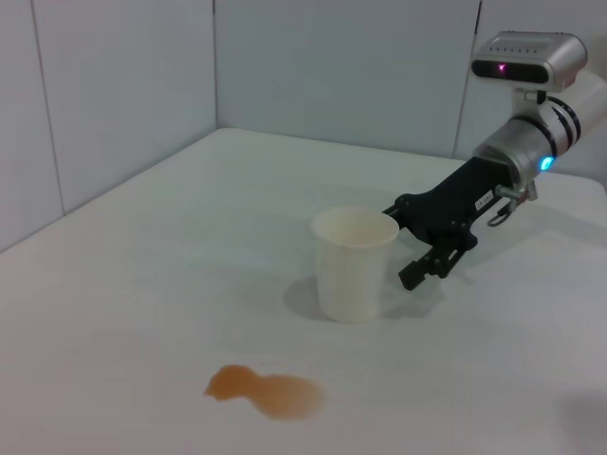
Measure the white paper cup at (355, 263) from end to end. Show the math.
Physical span ≈ 10.0 cm
Edges: (355, 207), (355, 322)
Span in pixels = 322 - 207 = 115 px
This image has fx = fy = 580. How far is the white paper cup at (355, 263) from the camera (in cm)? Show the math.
Distance from the camera = focal length × physical span / span in pixels = 580 × 10.0 / 115 = 50.4 cm
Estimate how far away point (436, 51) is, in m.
0.825
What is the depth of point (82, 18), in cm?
61.3
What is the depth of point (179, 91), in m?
0.834
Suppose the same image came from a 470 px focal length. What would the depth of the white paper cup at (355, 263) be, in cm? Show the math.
Distance from the camera = focal length × physical span / span in pixels = 470 × 10.0 / 115 = 40.9 cm
